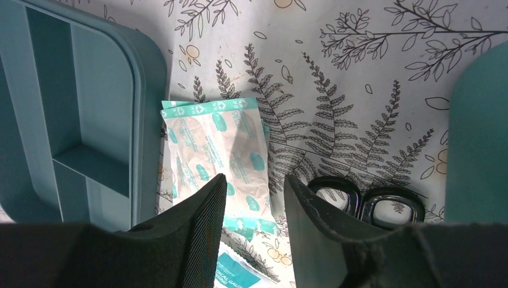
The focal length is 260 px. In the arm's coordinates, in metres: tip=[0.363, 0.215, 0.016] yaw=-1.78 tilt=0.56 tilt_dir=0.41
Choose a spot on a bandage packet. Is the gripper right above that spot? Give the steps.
Bandage packet: pixel (215, 134)
Going straight down, the gripper lands at: (258, 173)
Gap right in the image ≈ -0.026 m
Gap up in the image ≈ 0.022 m
Image right, in the arm's axes = (cos(yaw), sin(yaw)) = (cos(-1.78), sin(-1.78)) = (-0.208, -0.978)
Image up, in the arm's axes = (-sin(yaw), cos(yaw)) = (0.978, -0.208)
Move = gap right * image right + gap up * image up = -0.026 * (-0.208, -0.978) + 0.022 * (0.978, -0.208) = (0.027, 0.021) m
Goal = tip + move = (0.363, 0.215) + (0.027, 0.021) = (0.390, 0.236) m
Distance to move = sqrt(0.027^2 + 0.021^2) = 0.034 m
Lined up (within 0.02 m)? 0.034 >= 0.02, so no
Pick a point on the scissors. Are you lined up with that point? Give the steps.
Scissors: pixel (360, 205)
Going straight down, the gripper lands at: (258, 173)
Gap right in the image ≈ 0.059 m
Gap up in the image ≈ -0.011 m
Image right, in the arm's axes = (cos(yaw), sin(yaw)) = (cos(-1.78), sin(-1.78)) = (-0.208, -0.978)
Image up, in the arm's axes = (-sin(yaw), cos(yaw)) = (0.978, -0.208)
Move = gap right * image right + gap up * image up = 0.059 * (-0.208, -0.978) + (-0.011) * (0.978, -0.208) = (-0.023, -0.055) m
Goal = tip + move = (0.363, 0.215) + (-0.023, -0.055) = (0.340, 0.160) m
Distance to move = sqrt((-0.023)^2 + (-0.055)^2) = 0.060 m
Lined up (within 0.02 m)? 0.060 >= 0.02, so no
